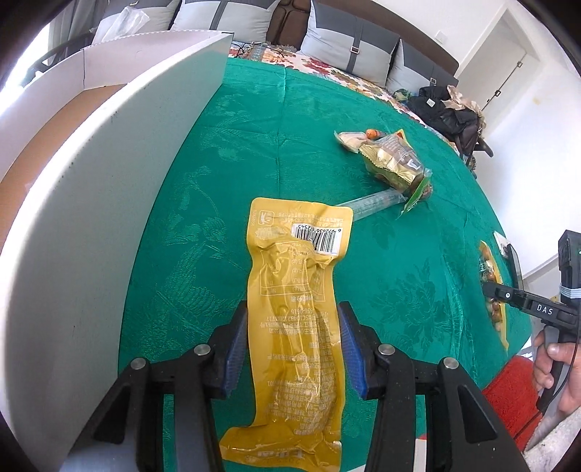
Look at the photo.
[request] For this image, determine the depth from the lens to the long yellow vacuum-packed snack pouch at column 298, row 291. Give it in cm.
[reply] Somewhere near 10.7cm.
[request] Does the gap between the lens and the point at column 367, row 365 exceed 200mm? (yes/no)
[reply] No
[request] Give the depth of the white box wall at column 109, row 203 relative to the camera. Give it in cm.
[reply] It's 8.5cm away.
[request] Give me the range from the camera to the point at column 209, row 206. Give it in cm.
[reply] Close to 17.5cm.
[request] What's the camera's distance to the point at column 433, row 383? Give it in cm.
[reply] 6.1cm, roughly.
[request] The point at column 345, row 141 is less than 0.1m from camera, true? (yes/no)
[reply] No
